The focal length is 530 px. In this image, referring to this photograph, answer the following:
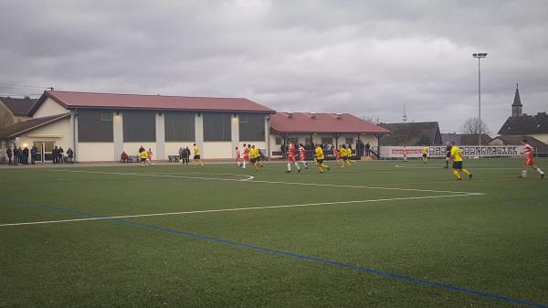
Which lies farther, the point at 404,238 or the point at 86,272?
the point at 404,238

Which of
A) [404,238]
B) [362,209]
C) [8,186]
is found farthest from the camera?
[8,186]

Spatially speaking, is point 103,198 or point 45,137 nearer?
point 103,198

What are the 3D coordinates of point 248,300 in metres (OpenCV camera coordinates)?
(-0.25, 1.46, 5.34)

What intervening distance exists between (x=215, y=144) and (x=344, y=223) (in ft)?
176

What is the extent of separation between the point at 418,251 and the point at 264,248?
7.28ft

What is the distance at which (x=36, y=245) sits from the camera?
27.0 feet

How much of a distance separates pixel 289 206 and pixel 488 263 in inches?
286

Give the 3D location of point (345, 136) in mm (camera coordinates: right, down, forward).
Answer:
(9727, -2354, 72562)

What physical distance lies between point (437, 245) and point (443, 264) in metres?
1.27

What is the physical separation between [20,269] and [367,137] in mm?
69749

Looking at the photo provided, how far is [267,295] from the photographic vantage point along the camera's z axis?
5.49 metres

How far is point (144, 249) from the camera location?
312 inches

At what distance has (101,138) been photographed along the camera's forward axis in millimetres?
56469

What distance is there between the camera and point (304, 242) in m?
8.38

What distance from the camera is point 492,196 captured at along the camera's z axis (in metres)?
15.9

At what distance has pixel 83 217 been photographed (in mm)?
11531

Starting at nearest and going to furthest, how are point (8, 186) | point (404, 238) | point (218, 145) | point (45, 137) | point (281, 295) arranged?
point (281, 295)
point (404, 238)
point (8, 186)
point (45, 137)
point (218, 145)

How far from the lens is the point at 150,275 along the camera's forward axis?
20.7ft

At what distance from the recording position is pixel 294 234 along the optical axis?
920 centimetres

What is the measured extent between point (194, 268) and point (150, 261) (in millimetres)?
743

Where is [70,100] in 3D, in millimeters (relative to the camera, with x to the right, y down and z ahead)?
(-21503, -5605, 56594)

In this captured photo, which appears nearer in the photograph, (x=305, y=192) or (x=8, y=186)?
(x=305, y=192)
